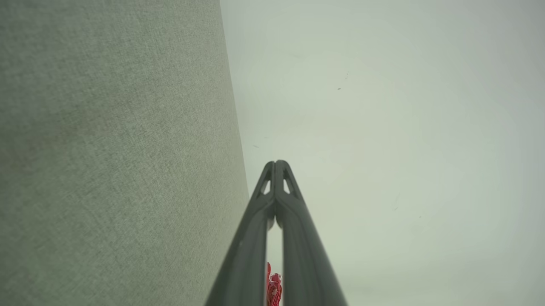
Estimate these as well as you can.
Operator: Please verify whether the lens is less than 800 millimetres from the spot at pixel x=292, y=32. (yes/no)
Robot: Yes
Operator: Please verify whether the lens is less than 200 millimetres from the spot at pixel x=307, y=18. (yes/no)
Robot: No
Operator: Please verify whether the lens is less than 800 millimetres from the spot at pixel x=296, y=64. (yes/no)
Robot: Yes
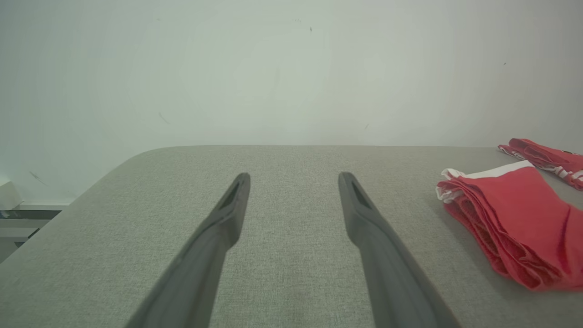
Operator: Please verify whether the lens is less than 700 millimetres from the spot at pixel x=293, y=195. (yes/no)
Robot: Yes
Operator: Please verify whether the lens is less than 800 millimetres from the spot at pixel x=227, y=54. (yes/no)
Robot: Yes
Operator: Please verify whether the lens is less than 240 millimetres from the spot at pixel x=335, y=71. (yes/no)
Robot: No
